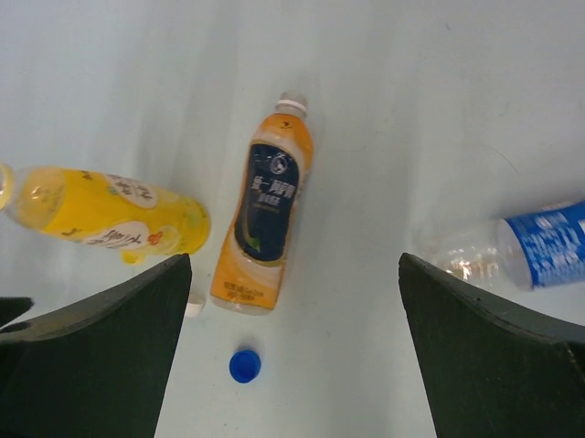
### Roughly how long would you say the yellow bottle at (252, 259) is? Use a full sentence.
Lengthwise, the yellow bottle at (252, 259) comes in at around 21.3 centimetres.

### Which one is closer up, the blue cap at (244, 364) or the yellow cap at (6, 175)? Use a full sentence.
Between the blue cap at (244, 364) and the yellow cap at (6, 175), the one more in the foreground is the yellow cap.

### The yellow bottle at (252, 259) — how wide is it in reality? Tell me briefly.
The yellow bottle at (252, 259) is roughly 5.1 centimetres across.

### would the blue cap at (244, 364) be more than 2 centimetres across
yes

